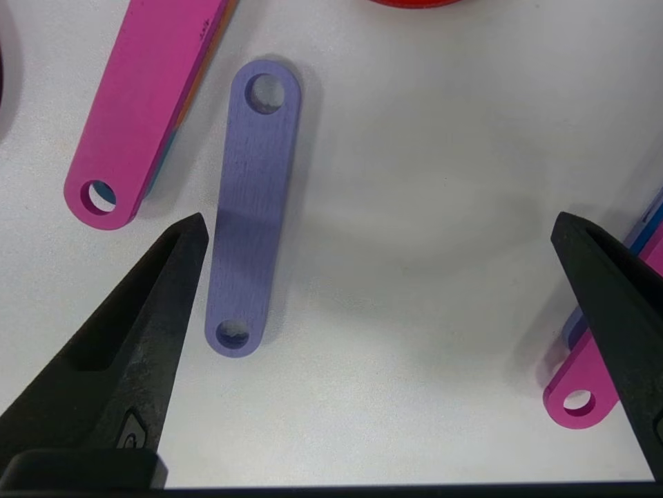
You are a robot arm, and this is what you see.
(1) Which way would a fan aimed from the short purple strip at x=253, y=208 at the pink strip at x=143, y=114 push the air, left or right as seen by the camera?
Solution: left
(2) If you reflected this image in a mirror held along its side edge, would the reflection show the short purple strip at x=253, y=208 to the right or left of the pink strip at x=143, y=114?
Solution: left
